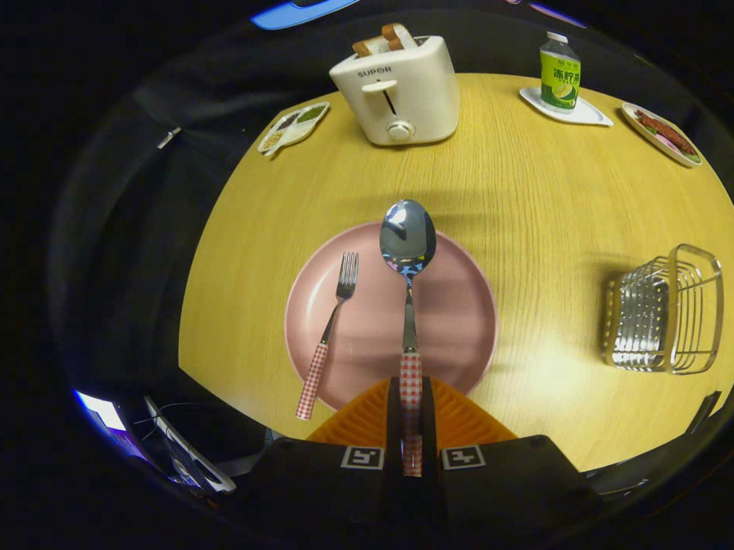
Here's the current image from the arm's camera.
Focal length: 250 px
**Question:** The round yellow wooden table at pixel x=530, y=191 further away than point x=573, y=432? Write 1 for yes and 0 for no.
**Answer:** 1

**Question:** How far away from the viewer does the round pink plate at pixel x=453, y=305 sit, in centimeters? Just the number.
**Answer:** 21.0

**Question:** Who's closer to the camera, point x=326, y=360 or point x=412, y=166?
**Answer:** point x=326, y=360

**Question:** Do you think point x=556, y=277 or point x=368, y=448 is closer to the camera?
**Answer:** point x=368, y=448

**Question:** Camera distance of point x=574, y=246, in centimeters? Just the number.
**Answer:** 17.9

